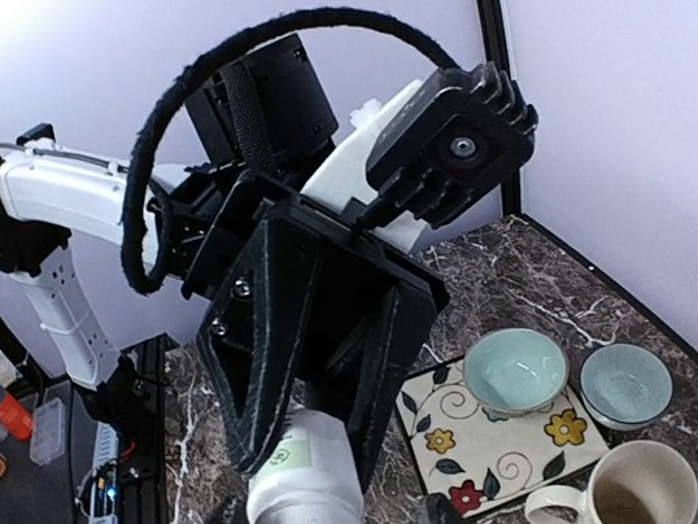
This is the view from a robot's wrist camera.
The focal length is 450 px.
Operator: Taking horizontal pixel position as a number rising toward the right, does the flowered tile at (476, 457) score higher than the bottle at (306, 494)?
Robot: yes
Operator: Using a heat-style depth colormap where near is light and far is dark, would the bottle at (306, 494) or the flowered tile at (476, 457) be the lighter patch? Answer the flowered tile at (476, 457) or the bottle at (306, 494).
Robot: the bottle
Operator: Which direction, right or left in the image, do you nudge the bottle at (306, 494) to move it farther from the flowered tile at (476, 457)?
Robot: left
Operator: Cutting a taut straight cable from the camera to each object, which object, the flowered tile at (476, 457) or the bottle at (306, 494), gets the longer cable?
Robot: the flowered tile
